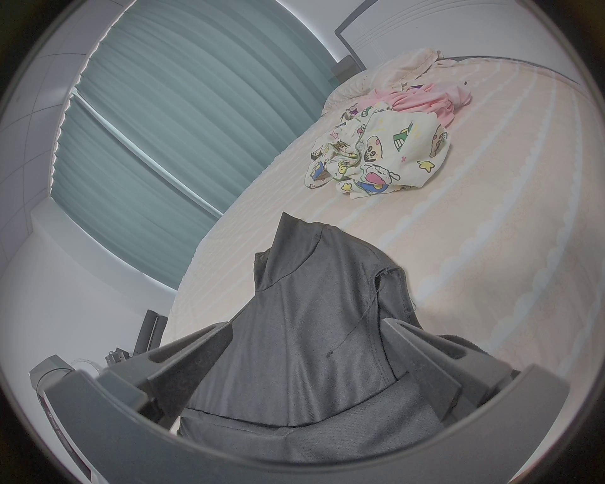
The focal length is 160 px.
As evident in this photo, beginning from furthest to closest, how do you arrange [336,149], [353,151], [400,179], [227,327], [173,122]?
[173,122] > [336,149] > [353,151] > [400,179] > [227,327]

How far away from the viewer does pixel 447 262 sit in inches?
5.08

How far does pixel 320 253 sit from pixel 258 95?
1.52 meters

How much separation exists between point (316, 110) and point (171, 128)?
1.31 meters

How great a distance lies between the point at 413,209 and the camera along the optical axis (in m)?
0.19

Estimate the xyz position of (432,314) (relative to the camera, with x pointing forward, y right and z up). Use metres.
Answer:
(0.117, 0.118, -0.065)

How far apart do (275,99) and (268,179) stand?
91.2 cm

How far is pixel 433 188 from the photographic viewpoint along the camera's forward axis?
0.583 feet

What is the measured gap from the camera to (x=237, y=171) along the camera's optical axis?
138.9cm

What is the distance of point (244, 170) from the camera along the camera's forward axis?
1.40 meters

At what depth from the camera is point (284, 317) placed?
227 millimetres

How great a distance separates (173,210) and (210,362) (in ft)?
6.34

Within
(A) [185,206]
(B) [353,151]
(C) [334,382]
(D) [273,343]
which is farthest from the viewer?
(A) [185,206]

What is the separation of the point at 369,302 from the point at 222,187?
1.64 m

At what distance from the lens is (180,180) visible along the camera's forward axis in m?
1.29

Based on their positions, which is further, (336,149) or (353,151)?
(336,149)

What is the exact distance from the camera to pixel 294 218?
32.7 centimetres

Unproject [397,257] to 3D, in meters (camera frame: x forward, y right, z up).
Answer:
(0.171, 0.109, -0.018)

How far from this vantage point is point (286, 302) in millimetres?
238

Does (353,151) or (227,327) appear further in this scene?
(353,151)

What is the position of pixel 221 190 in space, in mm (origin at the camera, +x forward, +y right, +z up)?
(1450, -789, 501)

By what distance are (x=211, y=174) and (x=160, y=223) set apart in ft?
2.80

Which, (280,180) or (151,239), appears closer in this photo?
(280,180)
